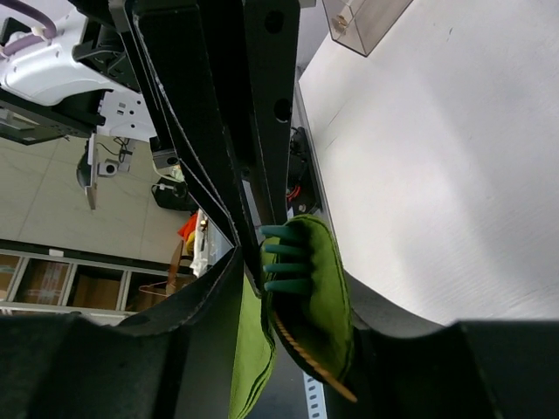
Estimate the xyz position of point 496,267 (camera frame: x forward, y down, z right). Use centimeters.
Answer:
(29.0, 4.6, 18.5)

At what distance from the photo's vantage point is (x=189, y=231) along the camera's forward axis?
106.58 inches

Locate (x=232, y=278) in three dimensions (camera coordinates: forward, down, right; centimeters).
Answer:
(11.3, 2.1, -1.6)

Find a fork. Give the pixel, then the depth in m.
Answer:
(281, 249), 0.113 m

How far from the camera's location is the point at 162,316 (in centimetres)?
7.4

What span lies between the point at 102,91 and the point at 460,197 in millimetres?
435

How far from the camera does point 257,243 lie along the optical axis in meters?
0.15

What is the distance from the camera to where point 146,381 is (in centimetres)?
5.2

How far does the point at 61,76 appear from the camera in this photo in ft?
1.06

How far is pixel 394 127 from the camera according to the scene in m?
0.44

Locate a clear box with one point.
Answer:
(367, 22)

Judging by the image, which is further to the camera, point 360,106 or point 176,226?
point 176,226

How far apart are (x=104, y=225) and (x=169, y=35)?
285.2cm

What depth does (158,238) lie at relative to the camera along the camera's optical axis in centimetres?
281.3

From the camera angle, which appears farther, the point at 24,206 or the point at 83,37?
the point at 24,206

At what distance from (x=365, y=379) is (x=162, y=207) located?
3086 millimetres

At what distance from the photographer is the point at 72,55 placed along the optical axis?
0.26 m

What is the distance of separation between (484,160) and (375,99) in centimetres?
21.5

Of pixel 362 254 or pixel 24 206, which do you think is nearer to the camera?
pixel 362 254
